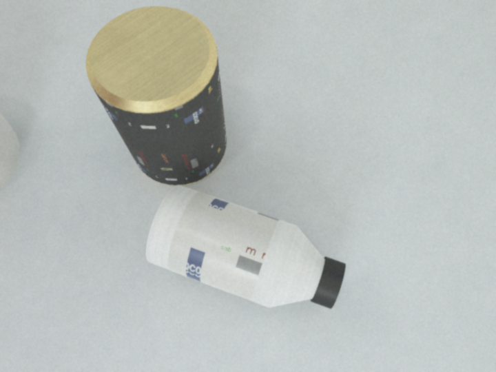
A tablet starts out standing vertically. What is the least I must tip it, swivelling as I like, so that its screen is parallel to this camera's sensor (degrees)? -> 68
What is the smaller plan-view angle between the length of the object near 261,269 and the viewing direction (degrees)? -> 69
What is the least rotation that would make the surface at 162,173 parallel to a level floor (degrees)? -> 90
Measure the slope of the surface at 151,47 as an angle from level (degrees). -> 0
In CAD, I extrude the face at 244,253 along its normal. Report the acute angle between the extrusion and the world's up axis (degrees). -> 13
